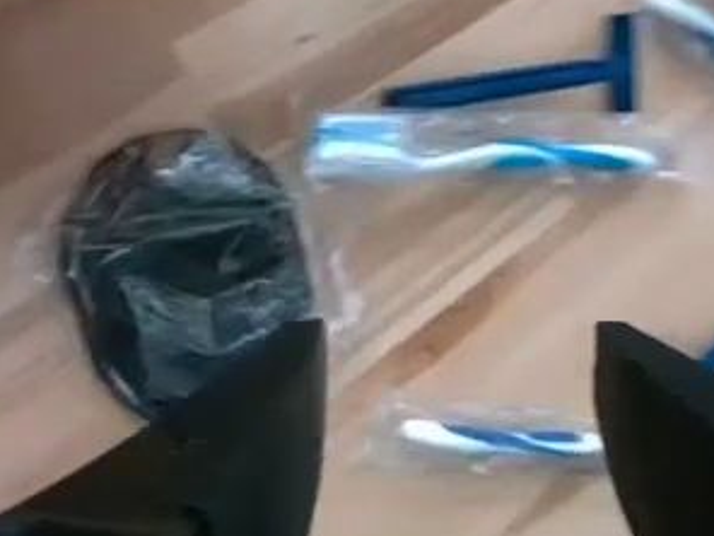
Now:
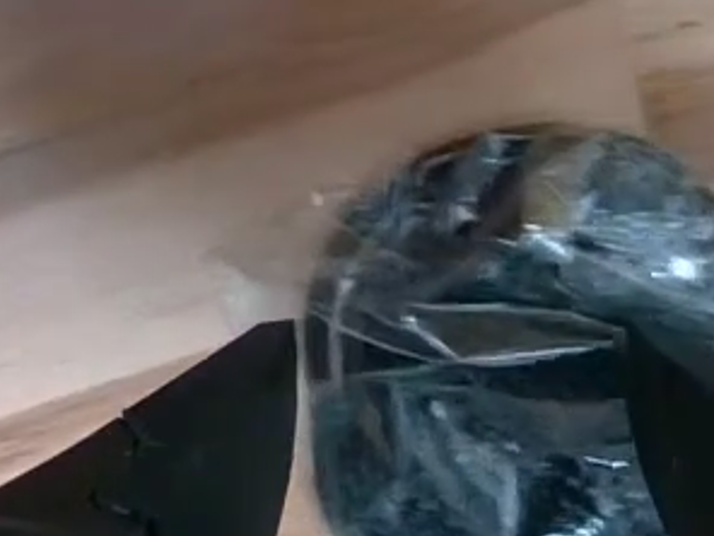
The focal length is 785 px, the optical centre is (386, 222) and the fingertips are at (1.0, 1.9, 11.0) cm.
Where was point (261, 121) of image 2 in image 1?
[17, 170]
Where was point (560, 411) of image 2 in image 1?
[217, 274]
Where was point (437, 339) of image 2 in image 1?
[129, 236]
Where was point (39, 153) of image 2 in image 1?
out of view
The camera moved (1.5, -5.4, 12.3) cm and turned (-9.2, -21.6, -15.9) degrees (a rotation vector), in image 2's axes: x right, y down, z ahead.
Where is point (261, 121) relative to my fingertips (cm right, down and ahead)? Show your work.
Match in image 1: (17, 170)
Lens distortion: small
Corrected for the turn = (17, 170) rotated by (9.2, 21.6, 15.9) degrees = (371, -3)
Disparity in y = -3 − 121 = -124 px
Pixels from centre = -3 − 222 = -225 px
Depth = (focal length × move down − pixels from centre × move ahead) ÷ disparity = (785 × (-5.4) − (-225) × 12.3) ÷ (-124) = (-4239 − (-2767.5)) ÷ (-124) = -1471.5 ÷ (-124) = 11.9 cm
Right of the camera = (x − centre x) × depth ÷ focal length = (261 − 386) × 11.9 ÷ 785 = -1.9 cm
Down from the camera = (y − centre y) × depth ÷ focal length = (121 − 222) × 11.9 ÷ 785 = -1.5 cm
Offset = (right, down, depth) − fingertips = (-1.9, -1.5, 11.9) − (1.0, 1.9, 11.0) = (-2.9, -3.4, 0.9) cm
Between the fingers? no
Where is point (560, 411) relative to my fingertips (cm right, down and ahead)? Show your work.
Match in image 1: (217, 274)
Lens distortion: small
Corrected for the turn = (217, 274) rotated by (9.2, 21.6, 15.9) degrees = (523, 141)
Disparity in y = 141 − 411 = -270 px
Pixels from centre = 141 − 222 = -81 px
Depth = (focal length × move down − pixels from centre × move ahead) ÷ disparity = (785 × (-5.4) − (-81) × 12.3) ÷ (-270) = (-4239 − (-996.3)) ÷ (-270) = -3242.7 ÷ (-270) = 12.0 cm
Right of the camera = (x − centre x) × depth ÷ focal length = (560 − 386) × 12.0 ÷ 785 = 2.7 cm
Down from the camera = (y − centre y) × depth ÷ focal length = (411 − 222) × 12.0 ÷ 785 = 2.9 cm
Offset = (right, down, depth) − fingertips = (2.7, 2.9, 12.0) − (1.0, 1.9, 11.0) = (1.7, 1.0, 1.0) cm
Between the fingers? maybe
